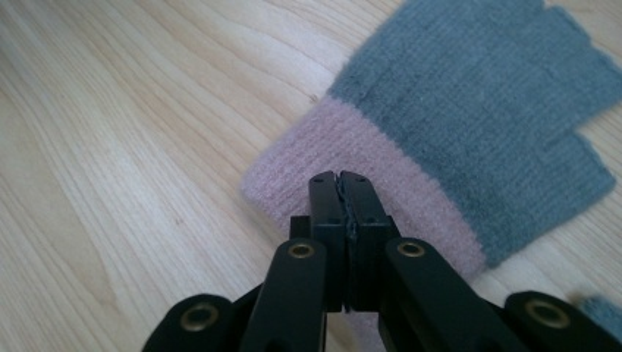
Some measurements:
distance from camera to point (471, 104) ... 13.1 cm.
camera depth of the pink cuff seen at (389, 176) ... 11.0 cm.
less depth (point (530, 30) vs point (437, 169)) ... Point (437, 169).
measured depth of point (606, 272) ... 11.9 cm.
point (418, 71) range from camera ... 13.0 cm.
